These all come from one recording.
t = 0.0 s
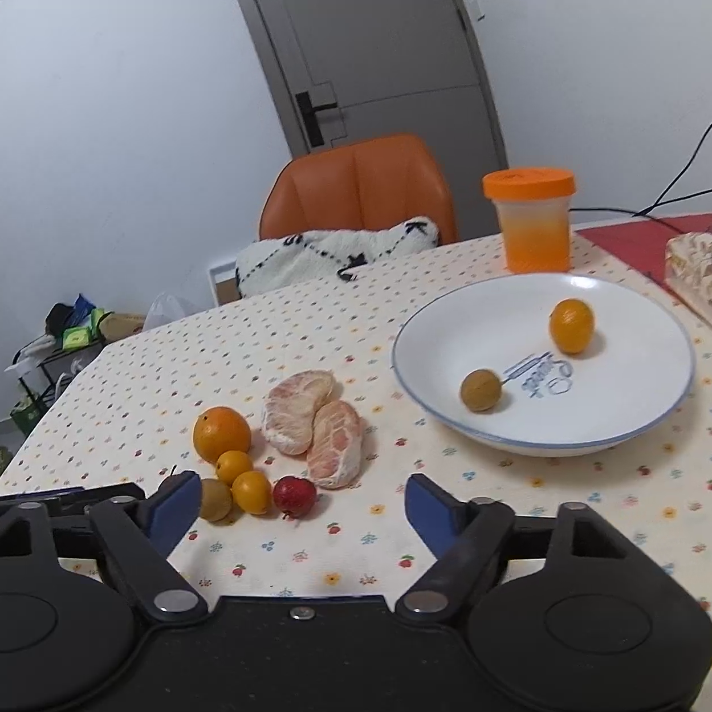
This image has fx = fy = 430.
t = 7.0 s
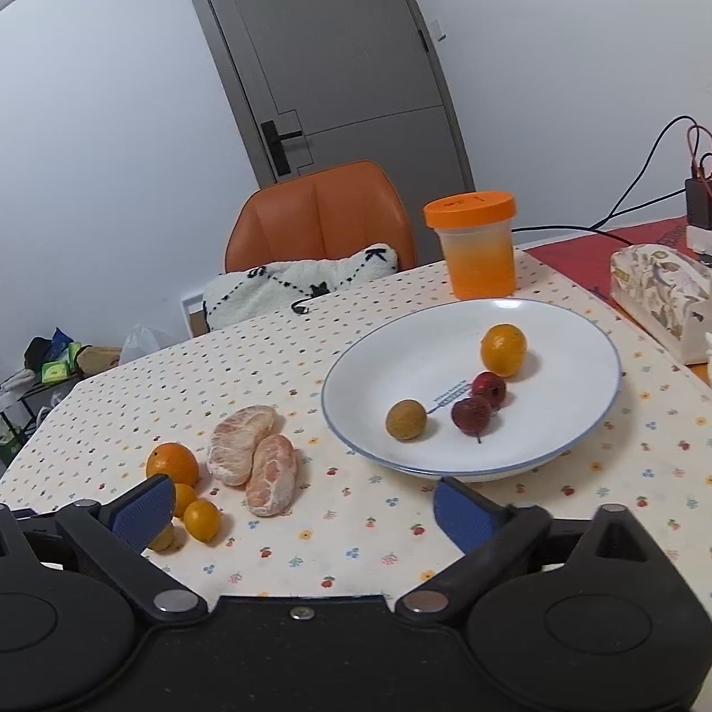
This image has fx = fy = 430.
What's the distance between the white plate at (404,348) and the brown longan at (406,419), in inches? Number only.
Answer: 3.9
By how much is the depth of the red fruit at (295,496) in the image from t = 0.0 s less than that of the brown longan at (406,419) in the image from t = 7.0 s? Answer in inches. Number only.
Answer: 1.6
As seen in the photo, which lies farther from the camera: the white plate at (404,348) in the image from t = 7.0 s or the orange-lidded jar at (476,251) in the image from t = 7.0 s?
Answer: orange-lidded jar
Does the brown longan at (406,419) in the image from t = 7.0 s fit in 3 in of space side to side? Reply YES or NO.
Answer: YES
